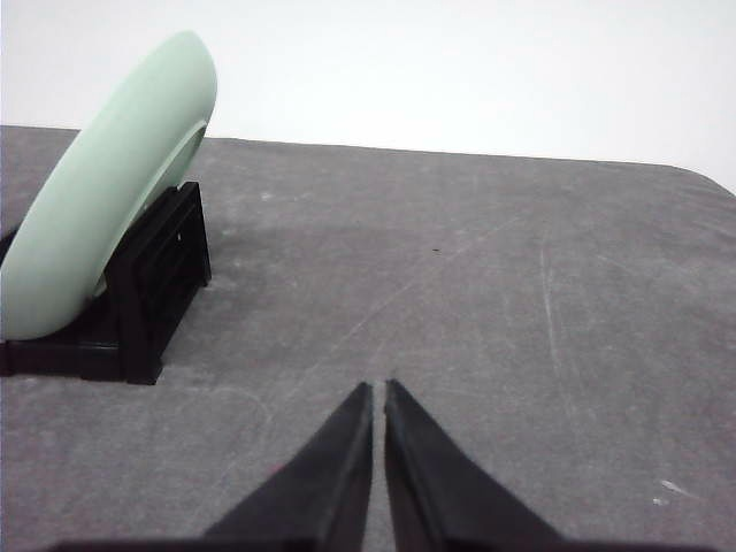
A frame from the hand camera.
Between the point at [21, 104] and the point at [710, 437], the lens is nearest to the point at [710, 437].
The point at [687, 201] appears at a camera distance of 60.4 cm.
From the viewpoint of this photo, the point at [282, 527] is 6.9 cm away.
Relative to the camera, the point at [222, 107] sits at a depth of 69.0 cm.
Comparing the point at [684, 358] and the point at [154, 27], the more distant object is the point at [154, 27].
